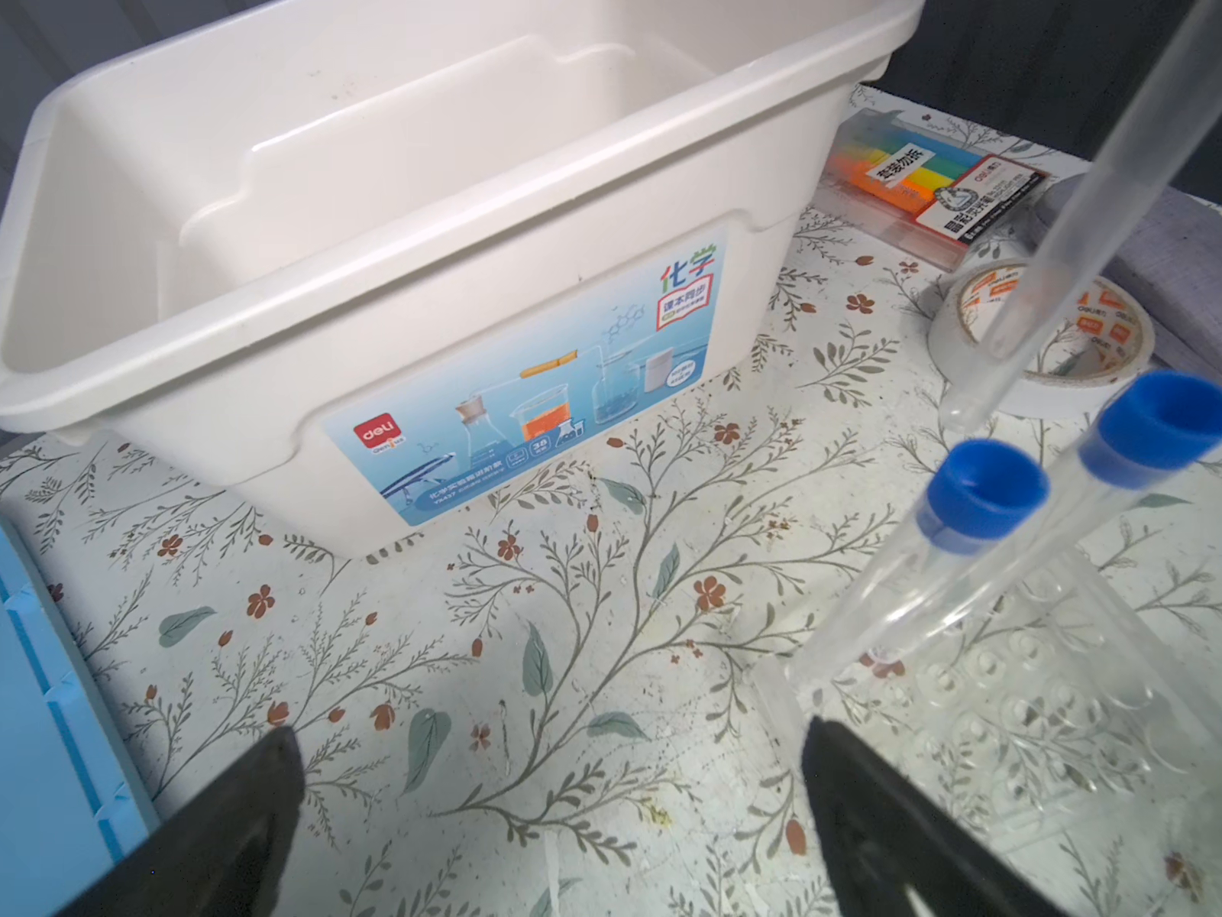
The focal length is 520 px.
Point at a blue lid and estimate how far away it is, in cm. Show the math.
Position in the image: (988, 485)
Endpoints: (957, 532), (1017, 449)
Span in the image = √((1017 − 957)² + (532 − 449)²) = 102 px
Actual span ≈ 1.8 cm
Depth = focal length × actual span / span in the image = 520 × 1.8 / 102 = 9.2 cm
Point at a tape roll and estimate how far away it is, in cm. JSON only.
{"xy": [1095, 354], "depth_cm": 28.5}
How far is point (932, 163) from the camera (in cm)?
36.1
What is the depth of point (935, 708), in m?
0.21
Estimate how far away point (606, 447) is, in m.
0.30
